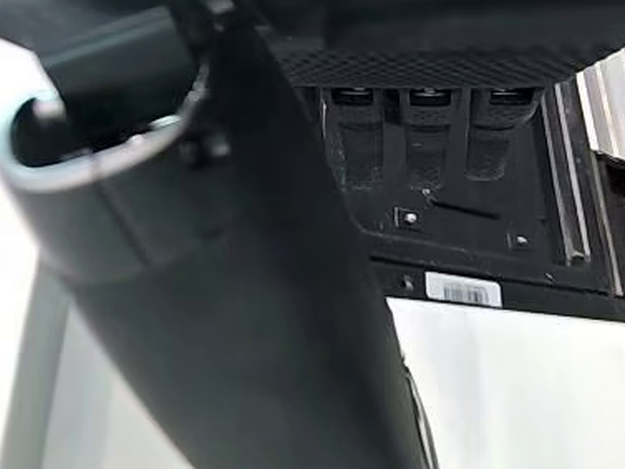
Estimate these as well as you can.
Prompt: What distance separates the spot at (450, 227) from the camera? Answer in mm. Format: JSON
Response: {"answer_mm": 308}

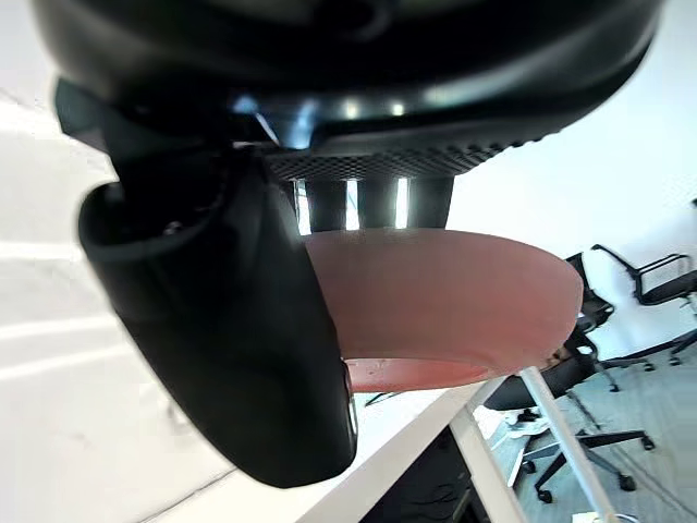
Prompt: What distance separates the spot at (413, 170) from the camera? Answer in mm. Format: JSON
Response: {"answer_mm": 84}

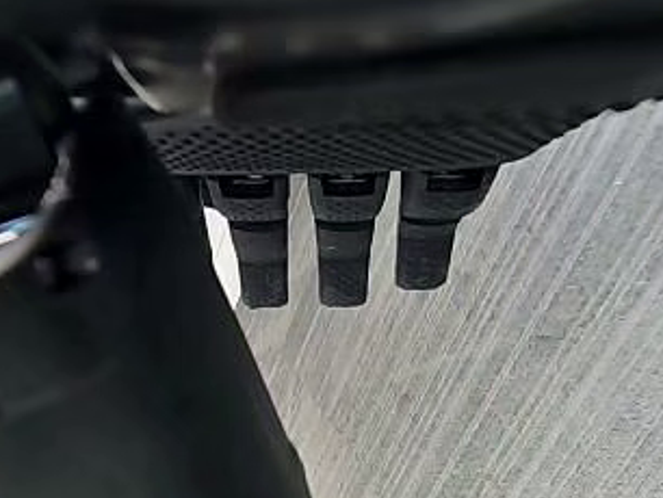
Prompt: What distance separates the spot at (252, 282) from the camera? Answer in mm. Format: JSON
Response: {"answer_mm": 168}

